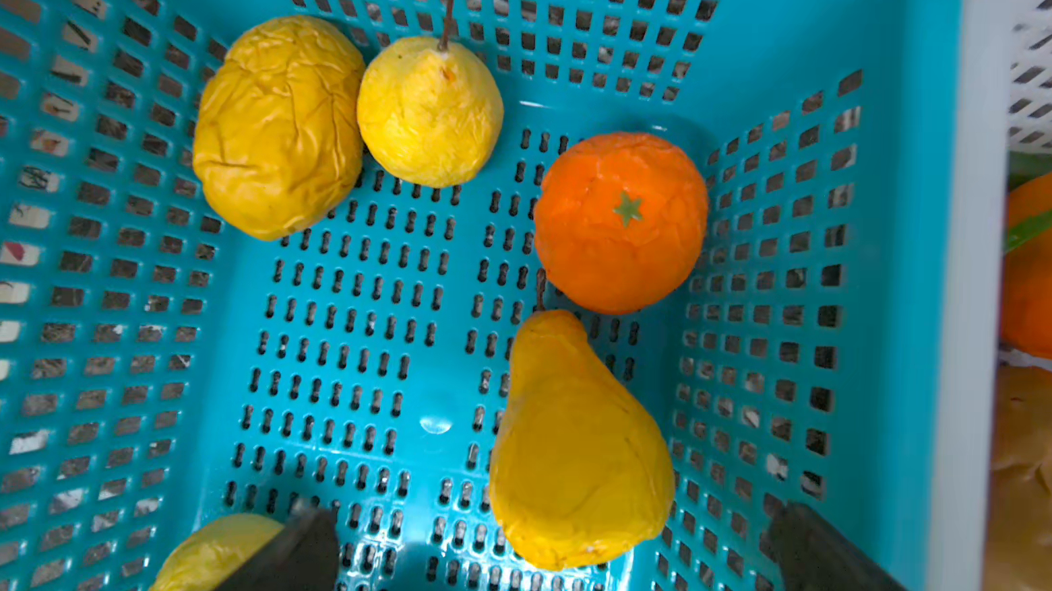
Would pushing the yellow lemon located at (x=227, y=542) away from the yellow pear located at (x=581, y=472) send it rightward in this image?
No.
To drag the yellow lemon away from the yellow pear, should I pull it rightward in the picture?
No.
